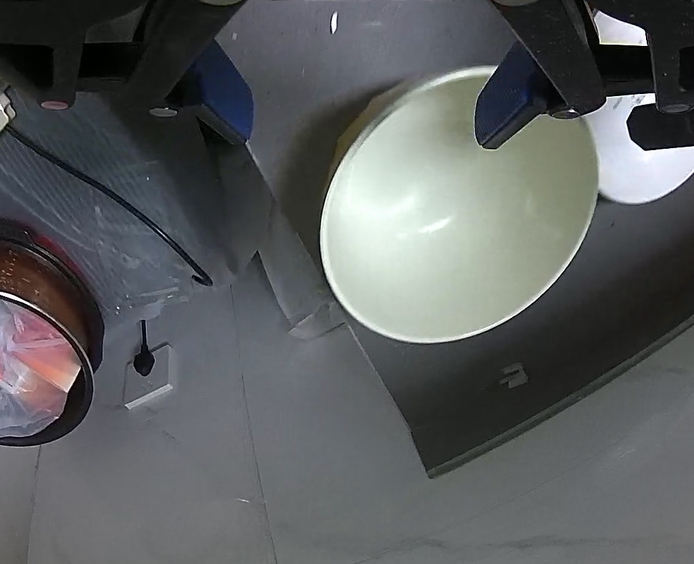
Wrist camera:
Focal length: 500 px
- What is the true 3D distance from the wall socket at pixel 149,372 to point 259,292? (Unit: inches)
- About 8in, straight-line.
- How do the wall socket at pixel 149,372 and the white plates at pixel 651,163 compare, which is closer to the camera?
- The white plates is closer.
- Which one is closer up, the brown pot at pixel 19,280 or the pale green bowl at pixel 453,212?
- Pretty sure it's the pale green bowl.
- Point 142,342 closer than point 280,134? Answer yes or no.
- no
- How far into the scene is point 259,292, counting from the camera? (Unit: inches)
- 28in from the camera.
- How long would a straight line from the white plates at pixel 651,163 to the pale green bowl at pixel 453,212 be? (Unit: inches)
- It's about 6in.
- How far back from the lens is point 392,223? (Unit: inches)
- Roughly 12in from the viewpoint.
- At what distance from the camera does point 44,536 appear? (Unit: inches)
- Roughly 21in.
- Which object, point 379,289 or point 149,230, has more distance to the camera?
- It would be point 149,230.
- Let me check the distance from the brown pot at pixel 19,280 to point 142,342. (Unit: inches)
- 12in or so.
